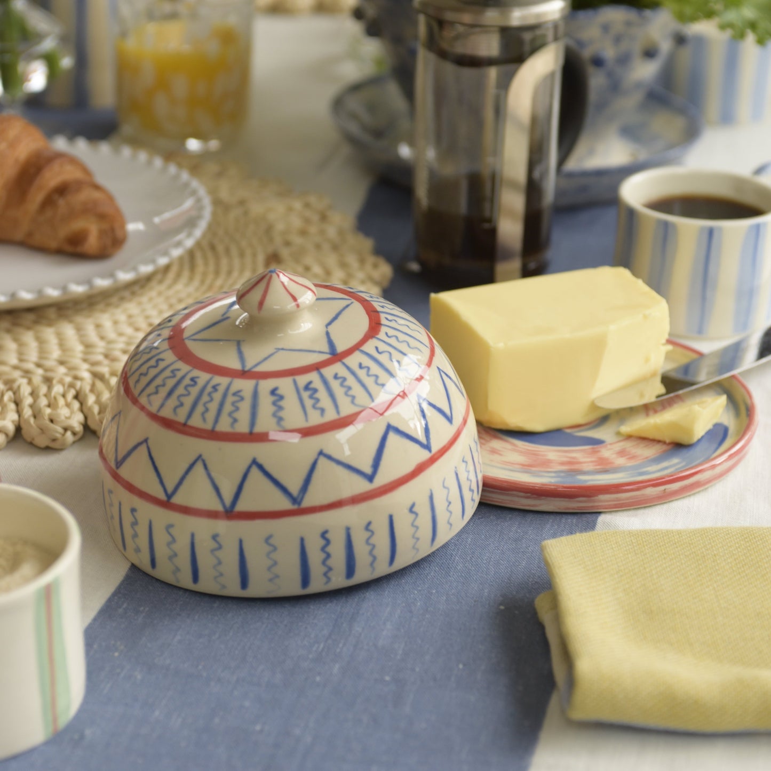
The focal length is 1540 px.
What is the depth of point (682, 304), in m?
0.68
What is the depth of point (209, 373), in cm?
51.0
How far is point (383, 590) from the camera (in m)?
0.53
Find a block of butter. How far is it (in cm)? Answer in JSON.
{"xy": [553, 344], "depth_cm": 57.8}
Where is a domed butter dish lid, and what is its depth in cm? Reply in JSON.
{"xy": [287, 442], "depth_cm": 49.6}
